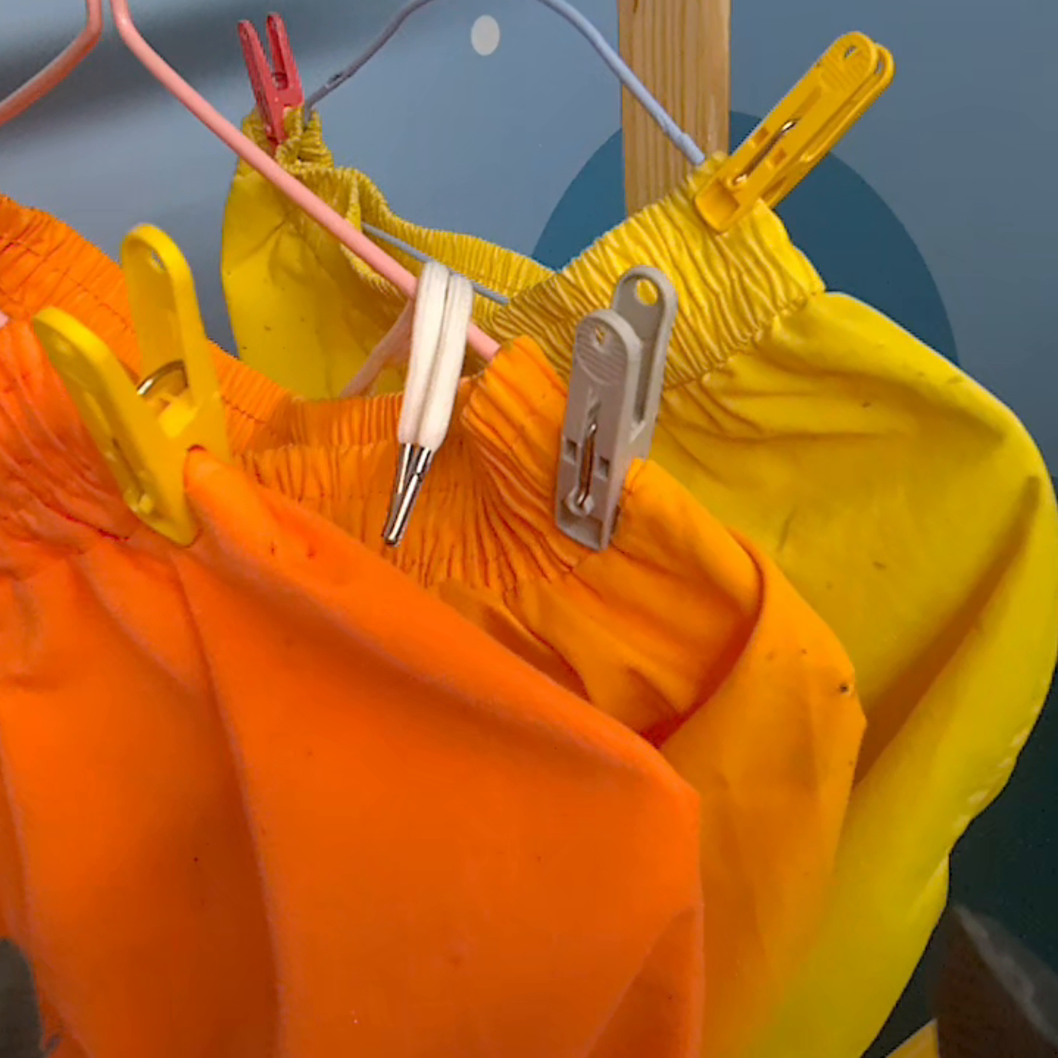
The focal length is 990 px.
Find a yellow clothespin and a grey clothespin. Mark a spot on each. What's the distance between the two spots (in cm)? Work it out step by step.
Yellow clothespin: at (153, 415), depth ≈ 17.9 cm
Grey clothespin: at (624, 336), depth ≈ 18.1 cm
Difference in the image plane ≈ 8.6 cm
Depth difference = 18.1 - 17.9 = 0.2 cm
Distance = √(difference in the image plane² + depth difference²) = √(8.6² + 0.2²) = 8.6 cm
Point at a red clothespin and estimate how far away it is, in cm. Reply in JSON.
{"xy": [271, 78], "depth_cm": 40.7}
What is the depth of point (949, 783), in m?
0.26
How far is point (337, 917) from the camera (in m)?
0.17
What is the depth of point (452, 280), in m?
0.21
